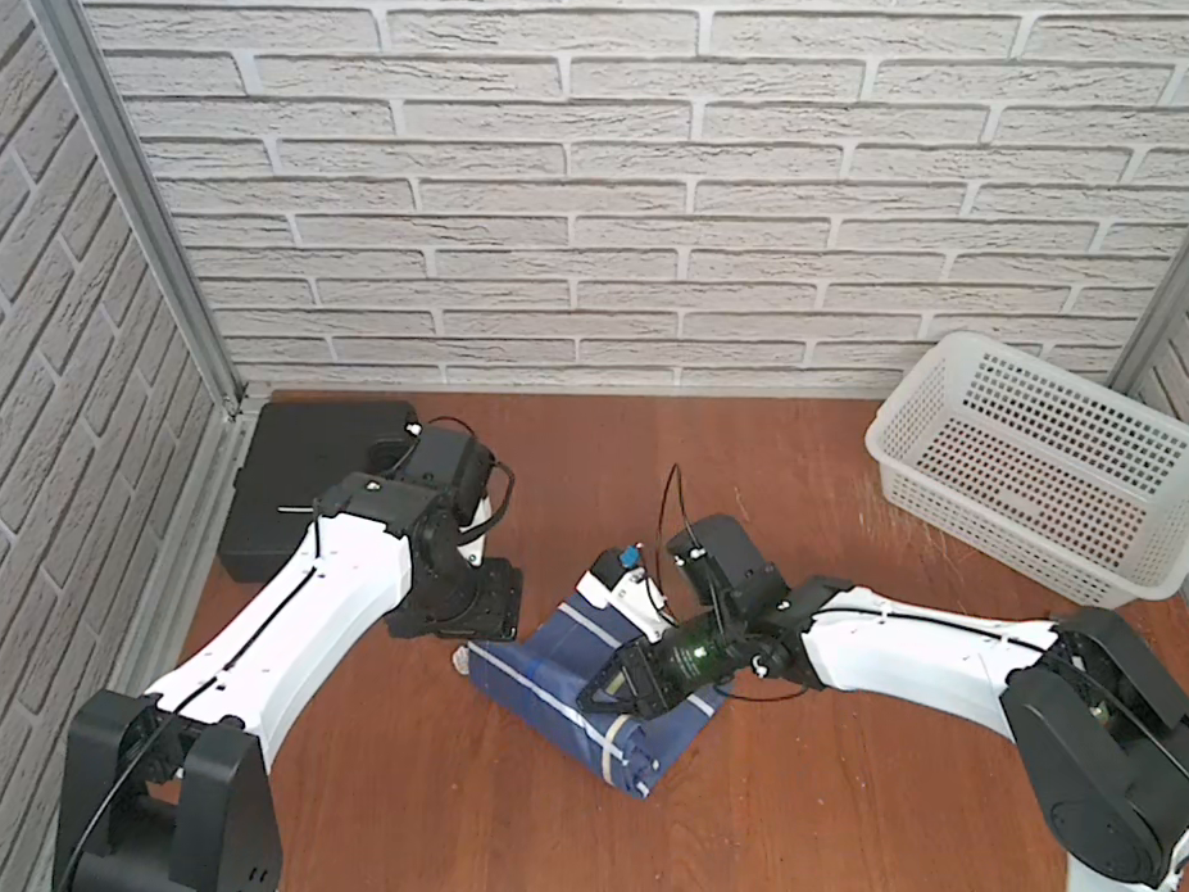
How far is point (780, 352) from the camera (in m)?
1.224
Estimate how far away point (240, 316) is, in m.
1.183
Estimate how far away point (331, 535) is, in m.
0.592
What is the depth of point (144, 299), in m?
1.067
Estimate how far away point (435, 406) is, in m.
1.223
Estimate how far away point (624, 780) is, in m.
0.828
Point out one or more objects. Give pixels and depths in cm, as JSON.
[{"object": "white perforated plastic basket", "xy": [1092, 496], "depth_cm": 112.0}]
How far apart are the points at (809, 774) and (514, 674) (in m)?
0.305
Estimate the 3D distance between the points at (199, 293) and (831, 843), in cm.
95.3
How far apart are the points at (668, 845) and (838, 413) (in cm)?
61.4
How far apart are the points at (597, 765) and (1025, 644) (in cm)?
42.1
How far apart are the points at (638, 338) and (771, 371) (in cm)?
18.9
